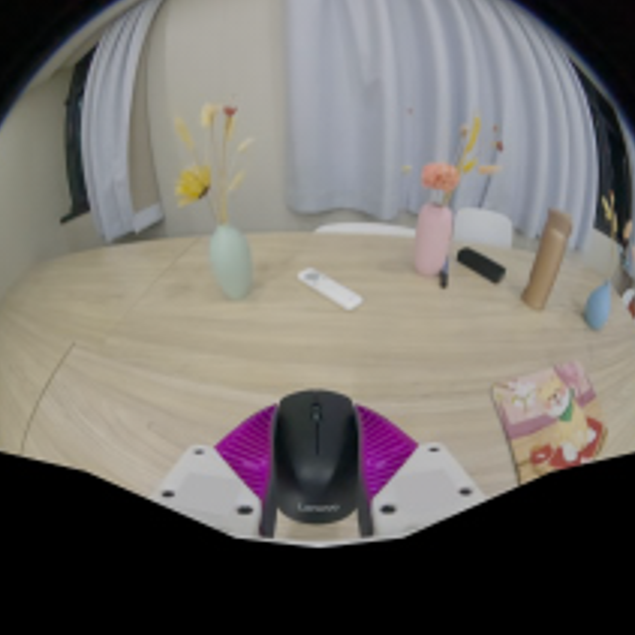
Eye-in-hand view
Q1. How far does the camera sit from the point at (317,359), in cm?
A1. Estimated at 35.4cm.

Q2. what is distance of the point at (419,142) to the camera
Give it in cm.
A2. I'd say 80.2cm.

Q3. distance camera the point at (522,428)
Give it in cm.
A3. Roughly 23.1cm.

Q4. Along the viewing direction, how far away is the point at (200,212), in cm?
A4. Close to 109.1cm.

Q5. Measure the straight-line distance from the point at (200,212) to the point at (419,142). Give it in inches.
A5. Around 40.0in, point to point.

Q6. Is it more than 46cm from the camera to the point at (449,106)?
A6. Yes

